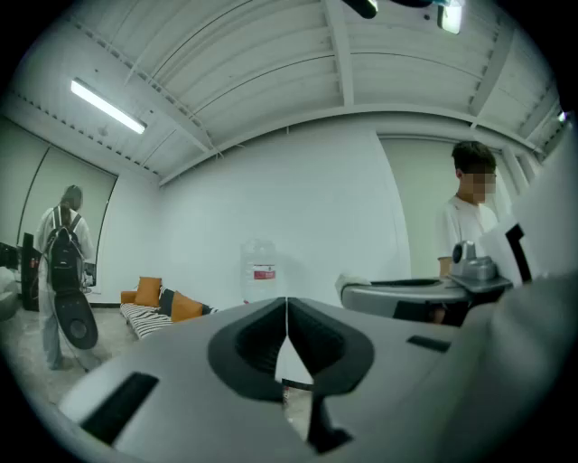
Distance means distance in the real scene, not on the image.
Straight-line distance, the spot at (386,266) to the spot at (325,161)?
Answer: 107.7 cm
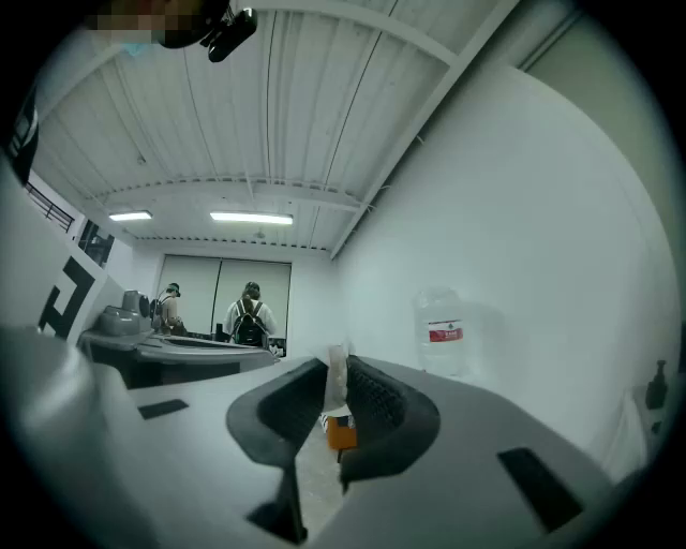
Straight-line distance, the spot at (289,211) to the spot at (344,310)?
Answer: 200.4 cm
